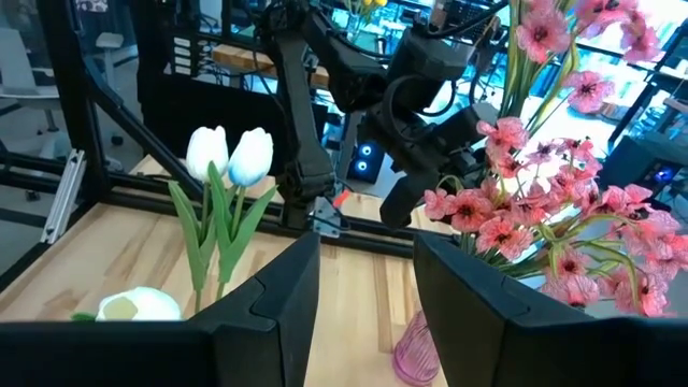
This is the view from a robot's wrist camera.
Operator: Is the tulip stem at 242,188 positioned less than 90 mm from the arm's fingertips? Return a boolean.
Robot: false
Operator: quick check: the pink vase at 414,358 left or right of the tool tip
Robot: right
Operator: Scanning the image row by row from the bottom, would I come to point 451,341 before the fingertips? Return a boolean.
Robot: true
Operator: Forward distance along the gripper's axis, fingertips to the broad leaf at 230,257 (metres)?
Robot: 0.176 m
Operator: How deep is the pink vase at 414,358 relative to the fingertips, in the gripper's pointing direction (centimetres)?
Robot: 25.0 cm
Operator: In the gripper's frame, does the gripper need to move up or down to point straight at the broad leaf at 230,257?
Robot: down
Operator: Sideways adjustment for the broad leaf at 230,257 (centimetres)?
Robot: 11.1 cm left
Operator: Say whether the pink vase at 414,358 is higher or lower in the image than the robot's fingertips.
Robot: lower
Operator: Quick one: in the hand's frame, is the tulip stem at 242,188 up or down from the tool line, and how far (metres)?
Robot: 0.049 m down
